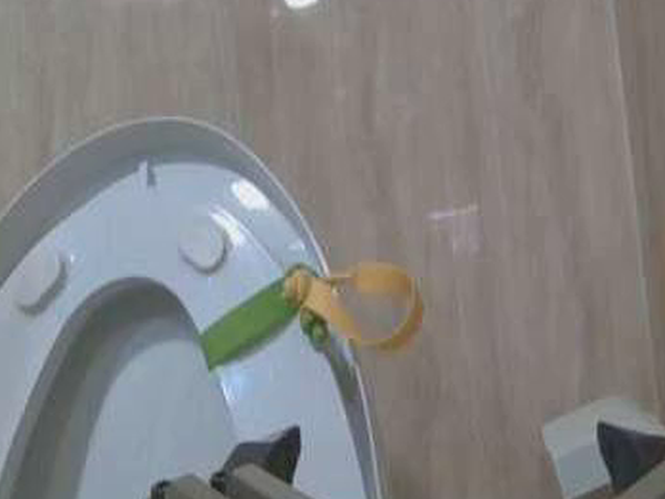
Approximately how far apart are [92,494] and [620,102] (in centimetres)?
60.3

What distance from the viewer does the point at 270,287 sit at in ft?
1.43

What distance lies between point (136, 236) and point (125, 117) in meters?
0.33

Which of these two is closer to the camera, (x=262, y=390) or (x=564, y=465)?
(x=262, y=390)

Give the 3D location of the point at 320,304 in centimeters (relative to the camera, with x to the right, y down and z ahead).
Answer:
(-0.6, 2.6, 41.0)

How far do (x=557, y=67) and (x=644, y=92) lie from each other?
0.10 metres

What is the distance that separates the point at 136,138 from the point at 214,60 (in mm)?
247

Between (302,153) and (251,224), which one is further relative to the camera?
(302,153)

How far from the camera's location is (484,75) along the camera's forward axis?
2.324 ft

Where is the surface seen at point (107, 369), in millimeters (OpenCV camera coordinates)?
(-172, 70, 516)

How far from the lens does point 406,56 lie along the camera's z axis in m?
0.73

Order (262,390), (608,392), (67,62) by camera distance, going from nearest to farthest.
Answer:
(262,390)
(608,392)
(67,62)

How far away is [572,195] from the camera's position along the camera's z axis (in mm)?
675

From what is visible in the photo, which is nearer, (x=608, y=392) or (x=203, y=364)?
(x=203, y=364)

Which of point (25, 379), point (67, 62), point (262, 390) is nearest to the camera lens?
point (262, 390)

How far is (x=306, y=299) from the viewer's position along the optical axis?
0.42m

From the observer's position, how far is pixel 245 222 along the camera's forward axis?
1.579ft

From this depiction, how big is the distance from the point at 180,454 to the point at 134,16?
1.522 feet

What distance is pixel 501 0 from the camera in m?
0.71

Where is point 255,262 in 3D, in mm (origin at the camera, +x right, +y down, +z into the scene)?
(-53, 7, 457)

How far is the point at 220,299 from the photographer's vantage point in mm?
454

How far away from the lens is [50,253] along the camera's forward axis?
1.710ft

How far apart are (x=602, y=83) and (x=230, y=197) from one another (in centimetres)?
44.2
